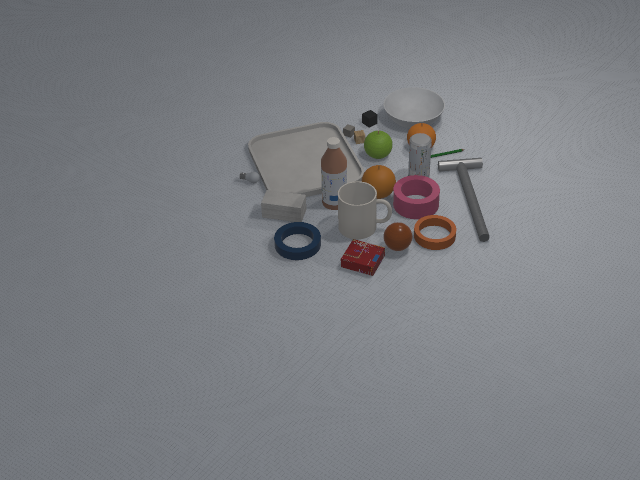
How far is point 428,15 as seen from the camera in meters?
3.207

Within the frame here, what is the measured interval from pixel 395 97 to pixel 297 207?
21.29 inches

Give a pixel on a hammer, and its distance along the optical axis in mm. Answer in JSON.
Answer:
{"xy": [468, 190], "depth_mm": 2508}

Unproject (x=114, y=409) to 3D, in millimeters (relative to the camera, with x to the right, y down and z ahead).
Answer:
(-410, 338, 2052)

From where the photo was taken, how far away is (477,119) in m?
2.776

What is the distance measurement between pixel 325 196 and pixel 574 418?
819 mm

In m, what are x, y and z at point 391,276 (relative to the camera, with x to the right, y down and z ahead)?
(0.161, 0.082, 2.322)

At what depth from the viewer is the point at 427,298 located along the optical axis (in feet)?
7.433

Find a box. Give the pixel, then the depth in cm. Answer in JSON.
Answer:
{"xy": [362, 257], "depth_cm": 233.1}

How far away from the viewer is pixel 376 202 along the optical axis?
2.388m

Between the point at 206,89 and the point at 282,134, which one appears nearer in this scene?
the point at 282,134

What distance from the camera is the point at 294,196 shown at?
8.111ft

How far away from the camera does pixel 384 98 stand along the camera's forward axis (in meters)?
2.864

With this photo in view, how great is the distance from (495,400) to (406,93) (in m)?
1.057

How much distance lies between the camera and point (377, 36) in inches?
122.80

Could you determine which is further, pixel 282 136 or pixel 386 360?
pixel 282 136

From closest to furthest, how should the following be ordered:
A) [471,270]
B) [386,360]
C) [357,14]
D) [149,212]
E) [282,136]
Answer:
[386,360] < [471,270] < [149,212] < [282,136] < [357,14]

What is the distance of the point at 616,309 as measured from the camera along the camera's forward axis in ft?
7.300

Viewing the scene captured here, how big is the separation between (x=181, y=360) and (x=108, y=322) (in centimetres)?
20.6
